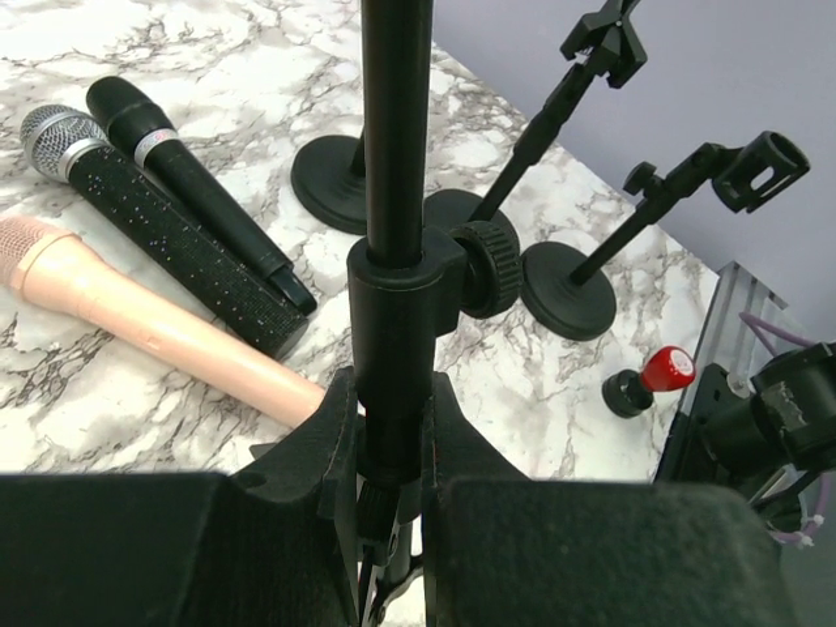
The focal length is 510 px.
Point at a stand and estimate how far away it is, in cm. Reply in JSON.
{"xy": [567, 293], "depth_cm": 49.6}
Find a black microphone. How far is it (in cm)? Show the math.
Location: (137, 127)
Edge pixels: (91, 85), (292, 266)
Apparent span = √((292 - 91)² + (266 - 85)²) = 270 px
True span ≈ 20.3 cm
Distance from the camera = focal length · true span / apparent span = 510 · 20.3 / 270 = 38.3 cm
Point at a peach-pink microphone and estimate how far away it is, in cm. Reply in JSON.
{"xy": [50, 268], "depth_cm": 28.9}
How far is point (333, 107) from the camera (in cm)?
53.0
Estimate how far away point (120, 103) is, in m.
0.373
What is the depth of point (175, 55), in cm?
48.0
